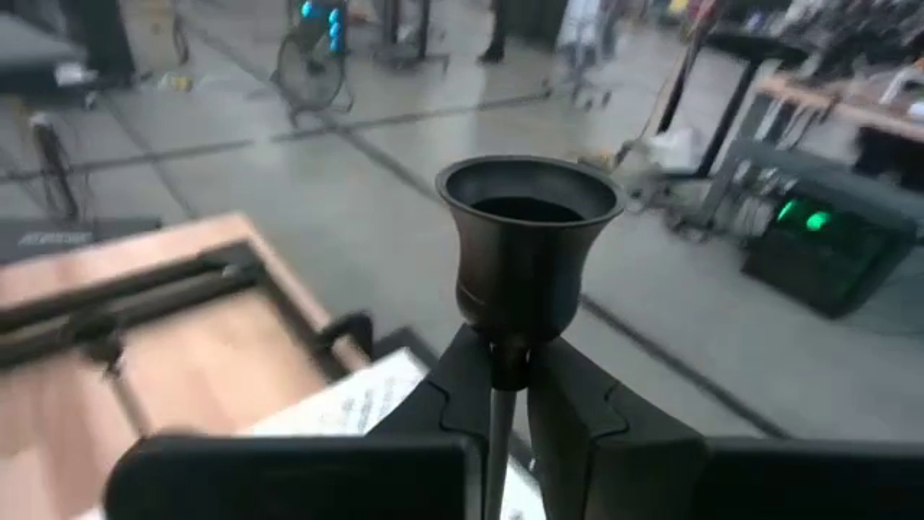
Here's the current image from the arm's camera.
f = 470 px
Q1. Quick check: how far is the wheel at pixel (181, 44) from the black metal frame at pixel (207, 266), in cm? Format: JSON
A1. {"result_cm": 445.2}

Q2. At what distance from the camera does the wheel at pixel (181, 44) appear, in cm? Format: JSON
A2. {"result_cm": 402.0}

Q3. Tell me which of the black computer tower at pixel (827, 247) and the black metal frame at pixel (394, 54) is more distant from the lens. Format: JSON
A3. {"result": "black metal frame"}

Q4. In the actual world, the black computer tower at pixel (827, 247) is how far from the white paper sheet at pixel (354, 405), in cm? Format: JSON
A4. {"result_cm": 248.1}

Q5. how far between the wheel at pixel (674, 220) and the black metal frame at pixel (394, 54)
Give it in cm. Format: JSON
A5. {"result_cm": 301.2}

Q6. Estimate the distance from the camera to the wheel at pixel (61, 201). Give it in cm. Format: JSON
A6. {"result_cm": 120.2}

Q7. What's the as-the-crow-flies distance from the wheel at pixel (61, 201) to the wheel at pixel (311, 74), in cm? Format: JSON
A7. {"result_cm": 236.1}

